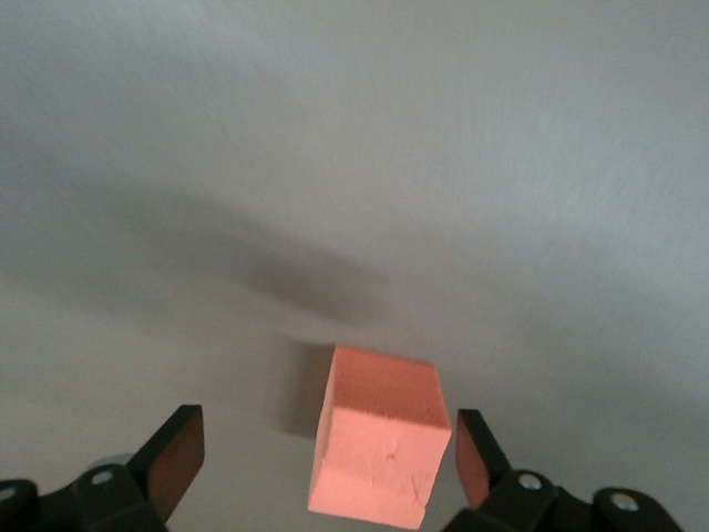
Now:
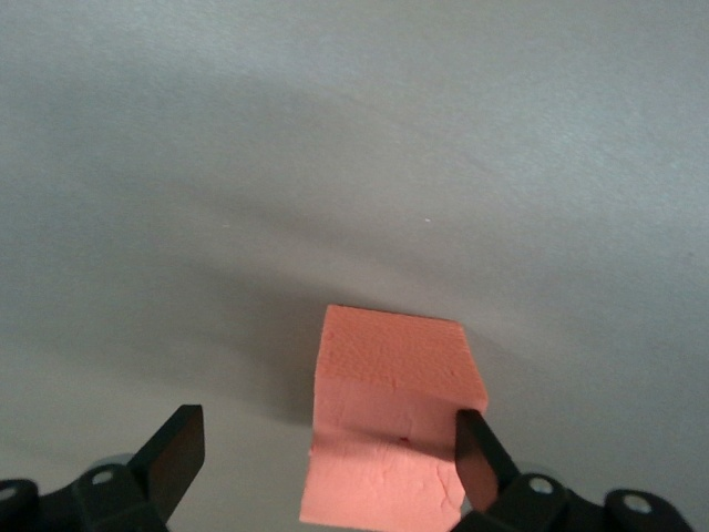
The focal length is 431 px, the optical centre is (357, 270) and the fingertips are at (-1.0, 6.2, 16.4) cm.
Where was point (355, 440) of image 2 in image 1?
[354, 455]
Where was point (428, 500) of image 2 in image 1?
[403, 500]
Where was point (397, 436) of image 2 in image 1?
[385, 453]
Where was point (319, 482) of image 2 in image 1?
[326, 483]
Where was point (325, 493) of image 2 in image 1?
[329, 491]
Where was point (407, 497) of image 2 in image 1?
[388, 497]
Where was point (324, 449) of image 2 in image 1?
[331, 460]
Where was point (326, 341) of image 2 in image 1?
[334, 376]
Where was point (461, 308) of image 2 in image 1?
[437, 355]
